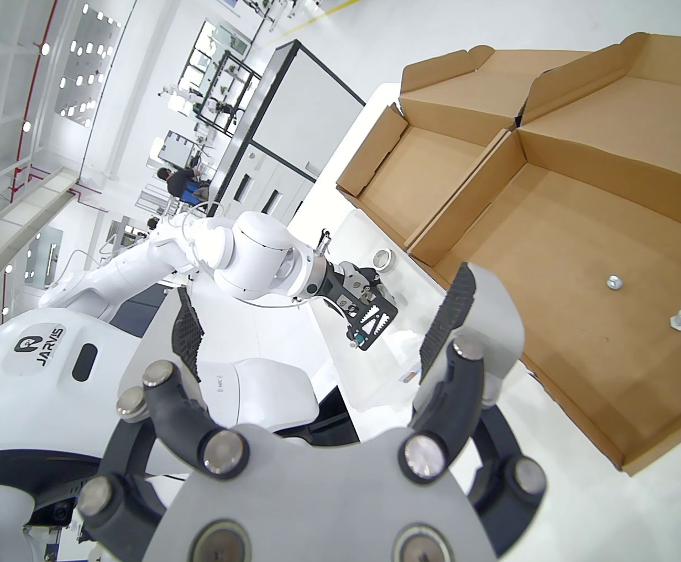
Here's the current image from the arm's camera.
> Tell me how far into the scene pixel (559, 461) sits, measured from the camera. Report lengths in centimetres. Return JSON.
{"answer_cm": 26.4}
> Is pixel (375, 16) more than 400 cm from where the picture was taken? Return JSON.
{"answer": false}
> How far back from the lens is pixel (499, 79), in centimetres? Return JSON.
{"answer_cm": 45.3}
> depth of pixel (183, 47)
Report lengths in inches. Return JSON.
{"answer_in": 168.4}
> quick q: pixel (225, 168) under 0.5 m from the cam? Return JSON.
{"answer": false}
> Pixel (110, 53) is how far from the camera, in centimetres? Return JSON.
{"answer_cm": 393.0}
